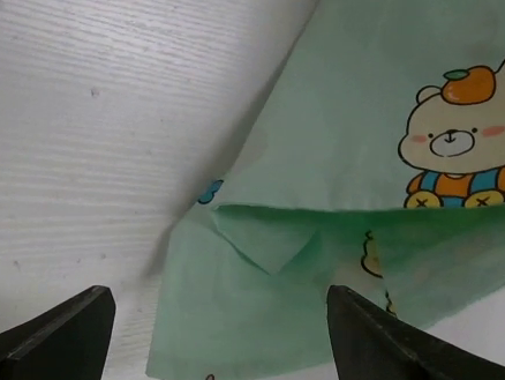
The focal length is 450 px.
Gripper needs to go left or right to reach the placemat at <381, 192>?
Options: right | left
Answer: right
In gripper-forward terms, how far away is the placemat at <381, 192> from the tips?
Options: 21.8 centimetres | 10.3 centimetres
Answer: 10.3 centimetres
